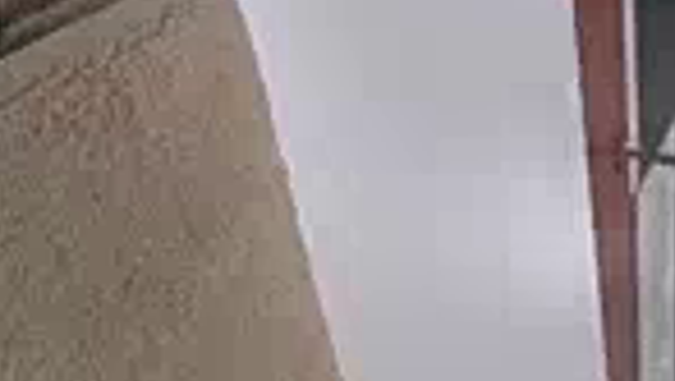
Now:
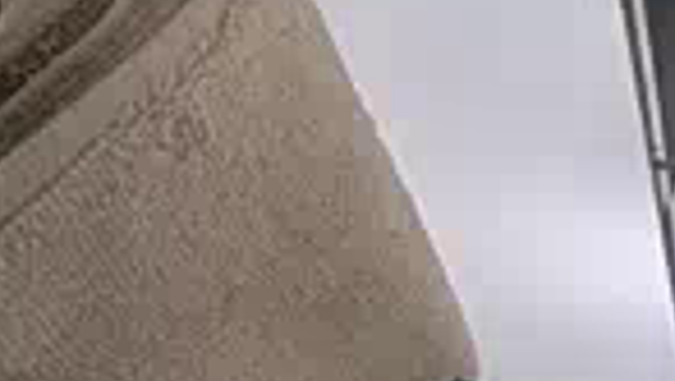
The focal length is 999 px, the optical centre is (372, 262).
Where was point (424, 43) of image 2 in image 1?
[356, 3]
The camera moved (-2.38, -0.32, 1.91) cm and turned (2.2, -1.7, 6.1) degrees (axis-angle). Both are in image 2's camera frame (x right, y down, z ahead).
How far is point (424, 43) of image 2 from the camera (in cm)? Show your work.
Same point in image 1: (356, 3)
Lens distortion: small
Corrected for the turn = (356, 3) rotated by (-2.2, 1.7, -6.1) degrees = (360, 45)
Shift in x = 360 - 424 = -64 px
Pixels from centre = 360 - 372 = -12 px
Depth = (focal length * move right - pixels from centre * move ahead) / shift = (999 * (-2.38) - (-12) * 1.91) / (-64) = (-2377.62 - (-22.92)) / (-64) = -2354.7 / (-64) = 36.8 cm
